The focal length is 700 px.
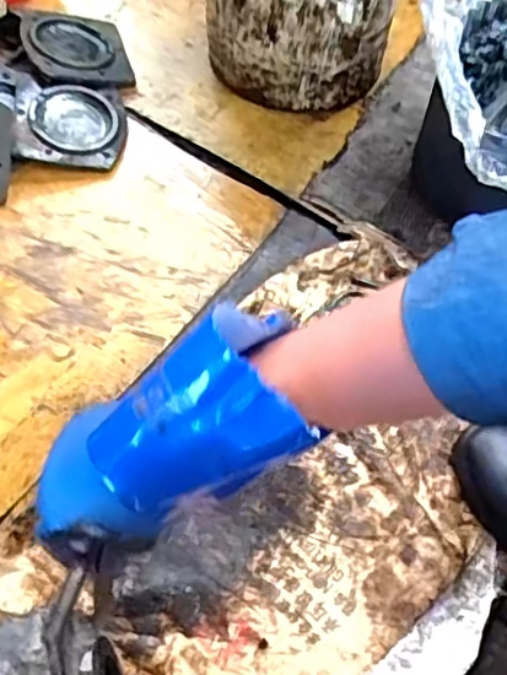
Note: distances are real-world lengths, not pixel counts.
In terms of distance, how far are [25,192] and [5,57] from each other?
261 mm

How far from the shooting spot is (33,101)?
3.314 ft

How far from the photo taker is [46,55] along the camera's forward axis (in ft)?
3.389

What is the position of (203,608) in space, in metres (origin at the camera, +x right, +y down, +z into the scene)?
(-0.047, 0.260, 0.672)

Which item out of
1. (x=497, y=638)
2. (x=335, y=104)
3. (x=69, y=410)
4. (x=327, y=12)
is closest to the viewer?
(x=497, y=638)

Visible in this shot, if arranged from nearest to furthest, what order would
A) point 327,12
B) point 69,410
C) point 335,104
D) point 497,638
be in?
1. point 497,638
2. point 69,410
3. point 327,12
4. point 335,104

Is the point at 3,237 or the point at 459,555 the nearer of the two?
the point at 459,555

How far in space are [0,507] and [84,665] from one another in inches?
10.50

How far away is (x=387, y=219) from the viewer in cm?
93.3

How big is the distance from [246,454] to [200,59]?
86.8 centimetres

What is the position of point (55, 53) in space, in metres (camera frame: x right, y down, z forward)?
(-0.279, -0.406, 1.044)

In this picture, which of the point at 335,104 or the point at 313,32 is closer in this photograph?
the point at 313,32

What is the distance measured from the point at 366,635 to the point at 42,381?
45.6 cm

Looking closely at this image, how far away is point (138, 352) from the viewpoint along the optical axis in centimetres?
85.2

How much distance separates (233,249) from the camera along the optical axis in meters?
0.924

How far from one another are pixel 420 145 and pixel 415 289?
60.1cm

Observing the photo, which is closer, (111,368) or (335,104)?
(111,368)

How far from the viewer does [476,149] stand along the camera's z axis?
2.543 feet

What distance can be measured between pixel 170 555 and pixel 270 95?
65.3 centimetres

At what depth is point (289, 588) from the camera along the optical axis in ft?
2.261

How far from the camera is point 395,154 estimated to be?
0.987m

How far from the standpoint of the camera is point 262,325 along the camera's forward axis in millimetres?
377

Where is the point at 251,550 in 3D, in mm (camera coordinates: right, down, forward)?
(-1, 218, 712)
